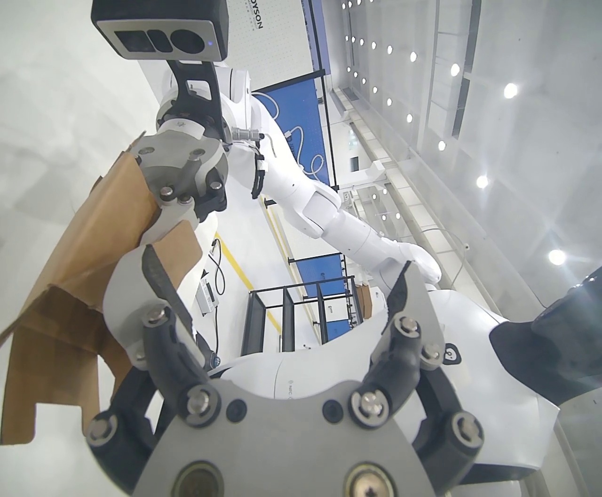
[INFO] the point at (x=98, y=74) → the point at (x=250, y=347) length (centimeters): 203
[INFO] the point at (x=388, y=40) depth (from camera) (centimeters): 463
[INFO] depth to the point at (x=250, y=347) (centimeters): 202
